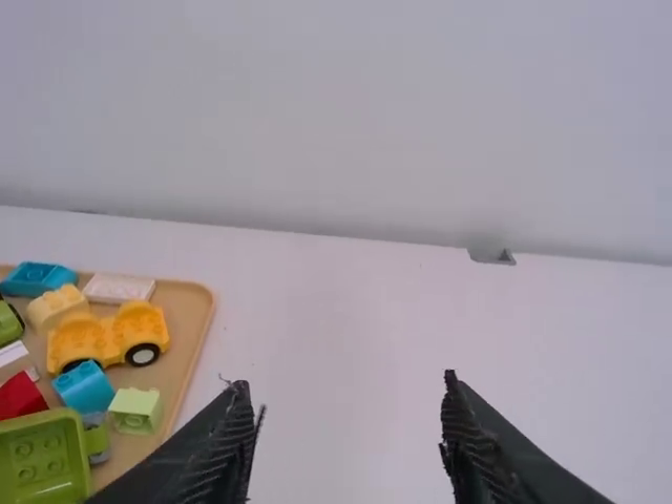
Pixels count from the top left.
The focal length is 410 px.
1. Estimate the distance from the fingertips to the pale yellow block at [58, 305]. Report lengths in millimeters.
about 401 mm
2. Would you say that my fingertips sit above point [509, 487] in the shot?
yes
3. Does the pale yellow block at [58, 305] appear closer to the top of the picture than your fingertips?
yes
